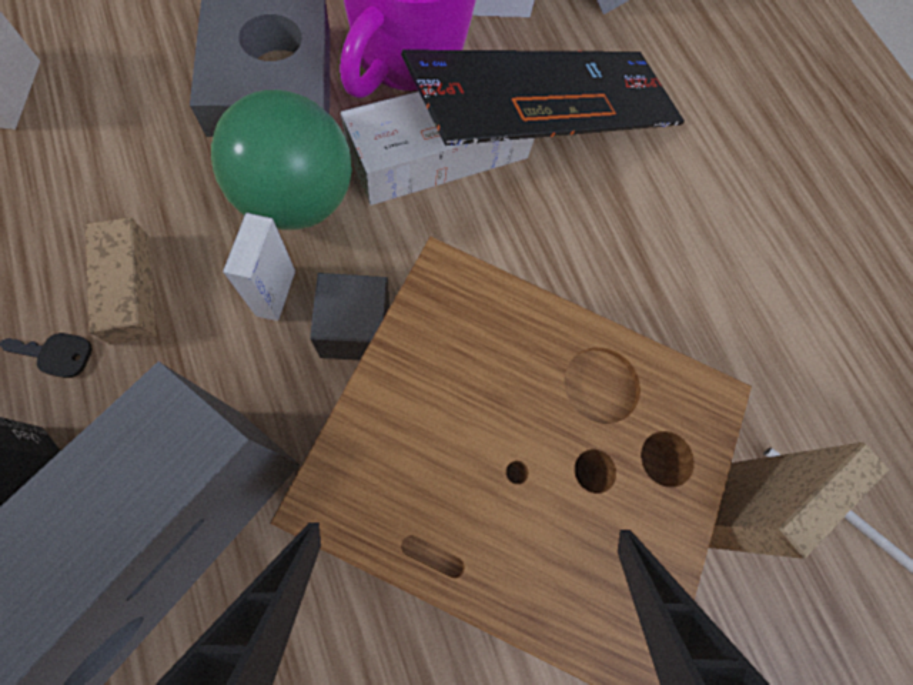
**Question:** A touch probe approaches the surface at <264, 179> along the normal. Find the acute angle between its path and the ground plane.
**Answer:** roughly 40°

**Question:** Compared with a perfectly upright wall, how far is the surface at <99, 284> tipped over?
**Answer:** roughly 90°

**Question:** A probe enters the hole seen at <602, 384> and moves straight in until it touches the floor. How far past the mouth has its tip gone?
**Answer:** roughly 0.2 in

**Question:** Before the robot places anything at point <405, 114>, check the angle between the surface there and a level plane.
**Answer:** roughly 0°

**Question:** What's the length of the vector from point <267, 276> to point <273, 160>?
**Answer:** roughly 2.0 in

